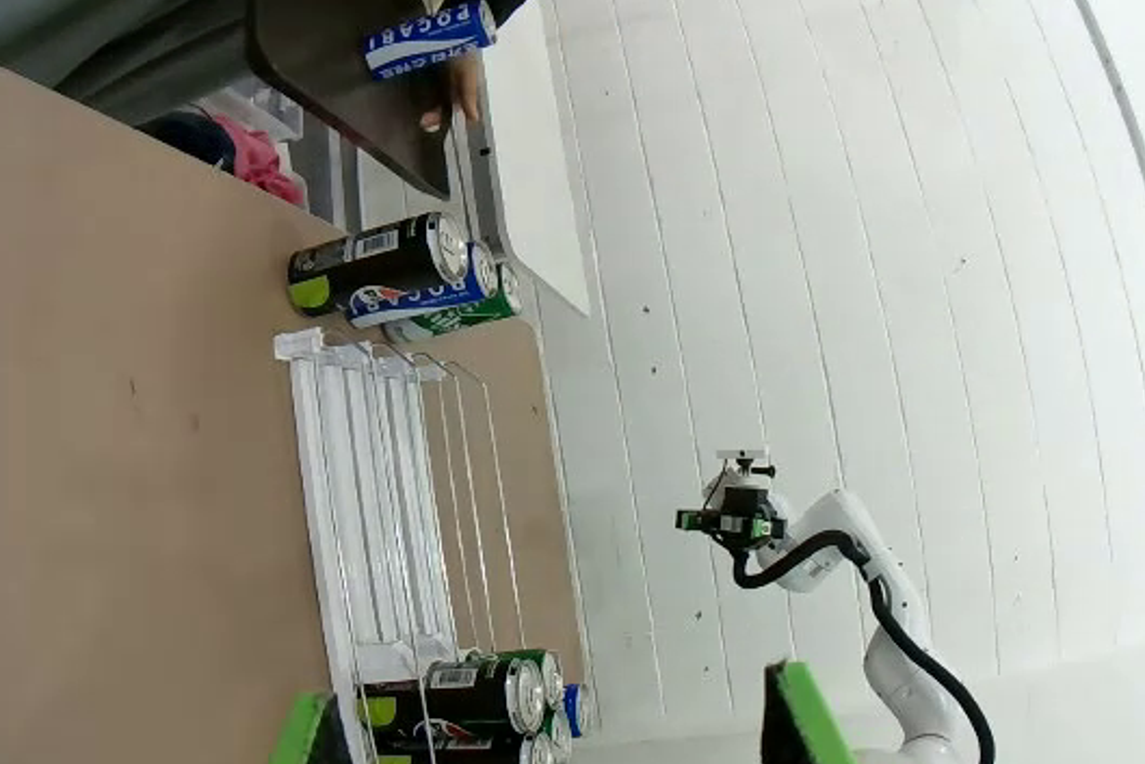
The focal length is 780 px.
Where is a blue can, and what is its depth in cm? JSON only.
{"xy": [371, 306], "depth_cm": 61.3}
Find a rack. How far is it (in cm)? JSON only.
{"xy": [366, 399], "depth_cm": 66.8}
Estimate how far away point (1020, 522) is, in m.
1.895
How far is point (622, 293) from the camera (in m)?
2.184
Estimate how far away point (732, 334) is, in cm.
210.8
